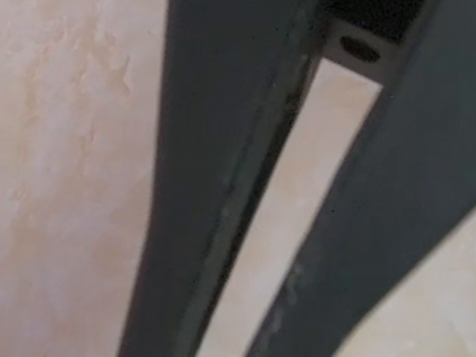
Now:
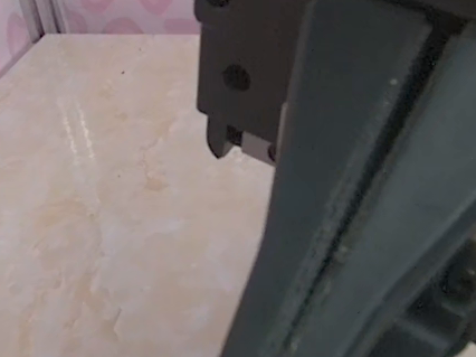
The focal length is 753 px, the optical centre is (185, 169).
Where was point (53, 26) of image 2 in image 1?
out of view
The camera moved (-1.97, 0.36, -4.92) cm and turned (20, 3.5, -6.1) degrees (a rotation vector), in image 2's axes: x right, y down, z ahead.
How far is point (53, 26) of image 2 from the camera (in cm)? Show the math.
Same point in image 1: out of view, so can't triangulate
Estimated depth: about 88.6 cm
